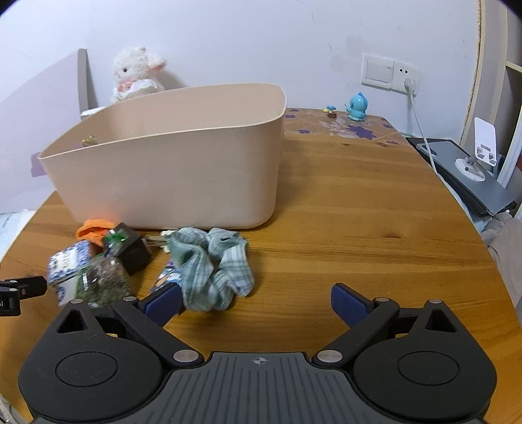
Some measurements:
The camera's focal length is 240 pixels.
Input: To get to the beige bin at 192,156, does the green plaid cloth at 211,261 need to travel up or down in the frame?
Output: Up
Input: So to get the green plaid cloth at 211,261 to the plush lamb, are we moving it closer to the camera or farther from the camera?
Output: Farther
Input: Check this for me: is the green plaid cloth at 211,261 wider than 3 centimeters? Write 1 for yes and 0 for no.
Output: 1
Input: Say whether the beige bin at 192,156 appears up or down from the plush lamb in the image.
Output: Down
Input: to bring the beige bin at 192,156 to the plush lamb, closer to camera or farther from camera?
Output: Farther
